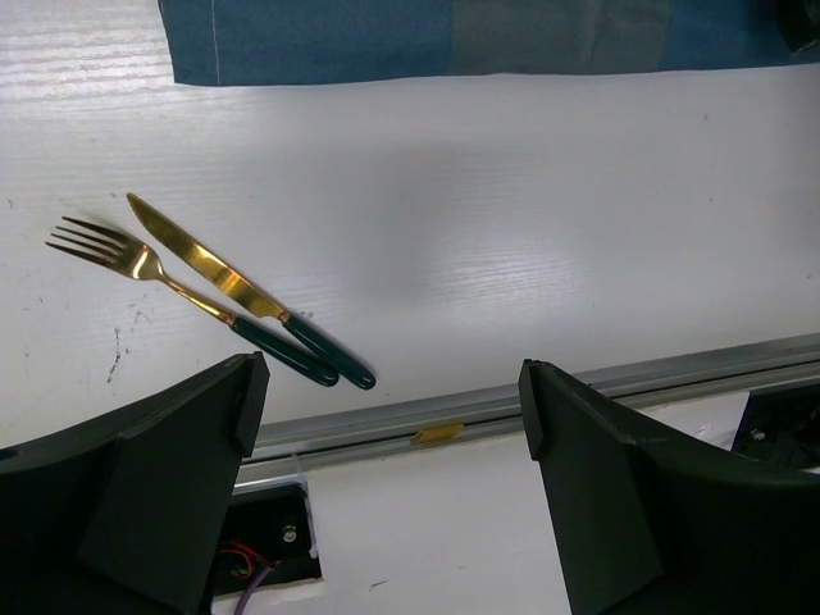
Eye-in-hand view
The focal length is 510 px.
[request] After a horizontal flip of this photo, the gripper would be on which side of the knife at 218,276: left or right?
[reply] left
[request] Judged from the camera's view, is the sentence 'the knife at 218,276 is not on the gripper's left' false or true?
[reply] false
